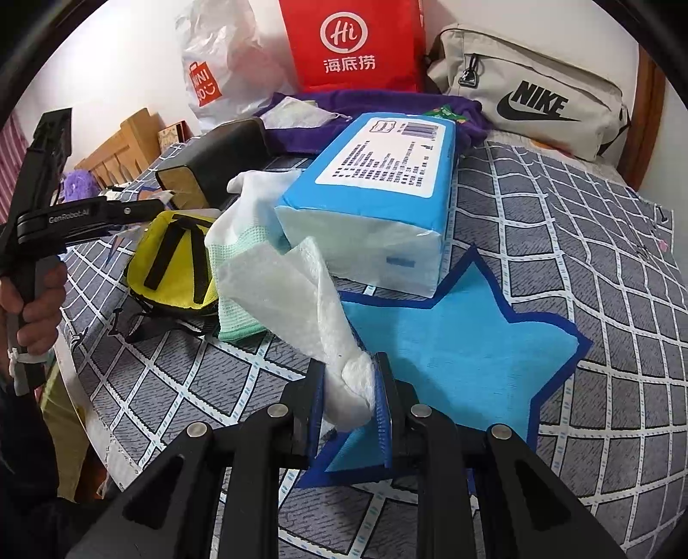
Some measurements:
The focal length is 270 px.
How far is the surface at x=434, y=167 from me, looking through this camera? about 13.5 centimeters
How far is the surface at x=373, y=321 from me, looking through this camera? about 14.6 centimeters
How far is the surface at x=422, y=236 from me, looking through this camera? about 11.6 centimeters
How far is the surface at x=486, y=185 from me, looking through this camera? about 21.4 centimeters
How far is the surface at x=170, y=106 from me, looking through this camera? about 59.6 centimeters
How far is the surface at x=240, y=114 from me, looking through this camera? about 40.8 centimeters
